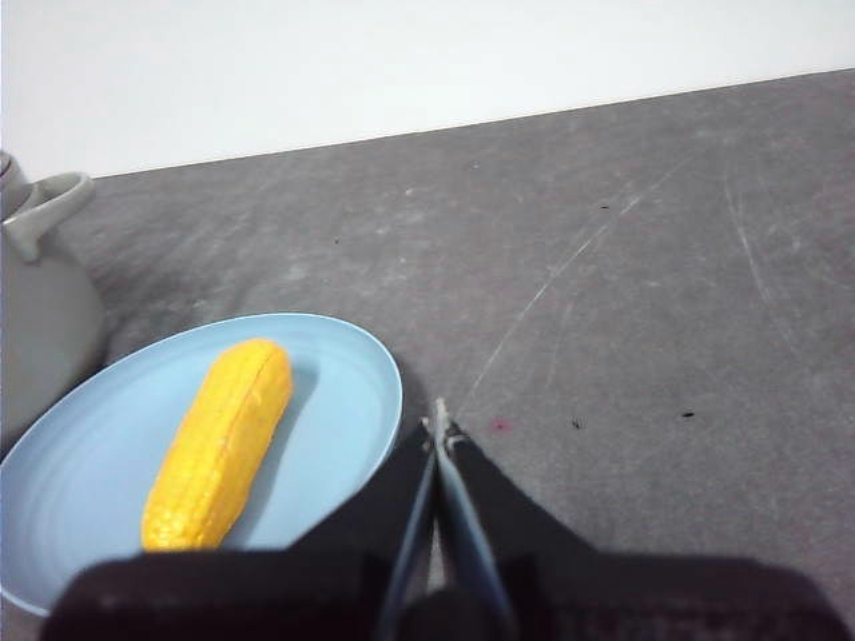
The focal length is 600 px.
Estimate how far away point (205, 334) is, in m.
0.38
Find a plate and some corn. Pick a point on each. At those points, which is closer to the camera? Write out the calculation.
Plate: at (78, 474), depth: about 31.0 cm
Corn: at (201, 490), depth: about 24.9 cm
Depths: 24.9 < 31.0
Answer: corn
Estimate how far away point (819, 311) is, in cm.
33.6
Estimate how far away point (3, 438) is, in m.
0.31
